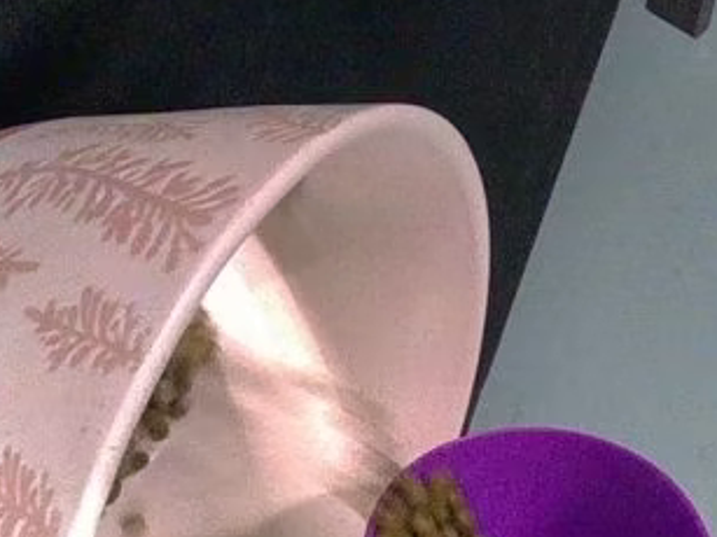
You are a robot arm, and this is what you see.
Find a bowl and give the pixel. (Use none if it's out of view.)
(3, 297)
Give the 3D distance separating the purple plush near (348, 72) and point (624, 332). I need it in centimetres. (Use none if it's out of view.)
none
